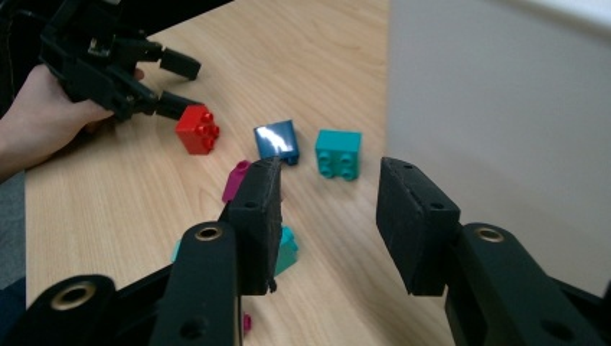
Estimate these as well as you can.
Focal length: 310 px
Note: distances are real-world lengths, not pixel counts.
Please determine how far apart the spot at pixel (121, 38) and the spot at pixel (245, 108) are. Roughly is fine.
14 cm

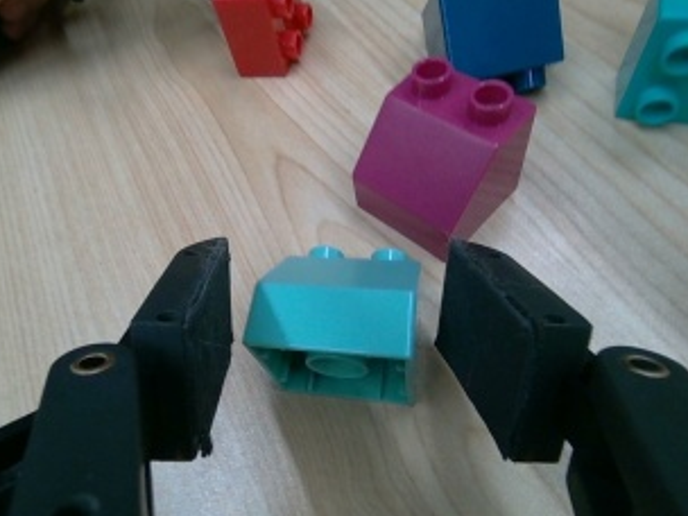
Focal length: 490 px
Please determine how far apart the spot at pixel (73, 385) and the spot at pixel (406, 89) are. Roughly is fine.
10 cm

